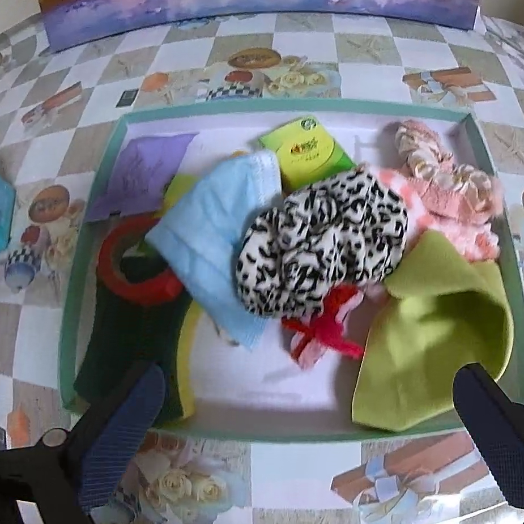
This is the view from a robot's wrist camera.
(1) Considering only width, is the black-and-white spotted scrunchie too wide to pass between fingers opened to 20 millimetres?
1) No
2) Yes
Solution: 2
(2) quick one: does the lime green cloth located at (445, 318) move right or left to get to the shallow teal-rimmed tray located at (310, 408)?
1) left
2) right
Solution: 1
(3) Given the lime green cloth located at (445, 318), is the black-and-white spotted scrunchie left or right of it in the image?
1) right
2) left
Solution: 2
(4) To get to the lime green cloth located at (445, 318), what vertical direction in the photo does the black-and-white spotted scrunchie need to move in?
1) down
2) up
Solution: 1
